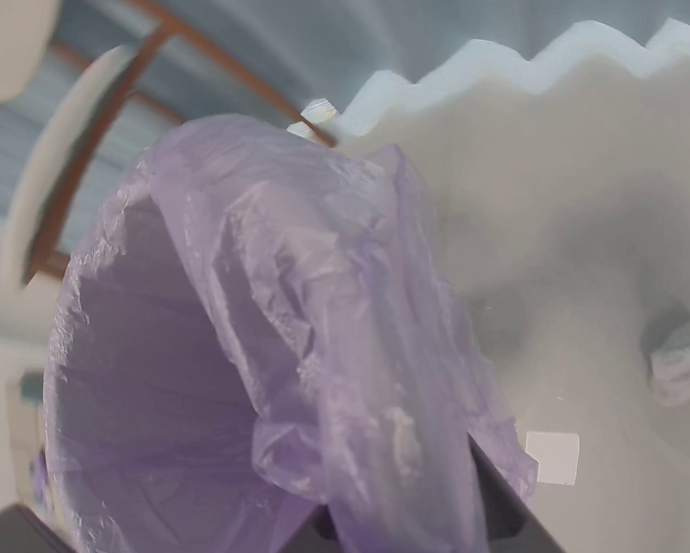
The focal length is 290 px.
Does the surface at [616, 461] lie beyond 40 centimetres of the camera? Nope
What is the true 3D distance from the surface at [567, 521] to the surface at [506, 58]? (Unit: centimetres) About 69.2 centimetres
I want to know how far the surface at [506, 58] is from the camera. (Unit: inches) About 15.0 inches
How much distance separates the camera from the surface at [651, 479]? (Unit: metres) About 0.156 metres
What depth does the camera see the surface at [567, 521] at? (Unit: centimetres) About 20.3 centimetres
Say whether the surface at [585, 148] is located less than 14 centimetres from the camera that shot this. Nope
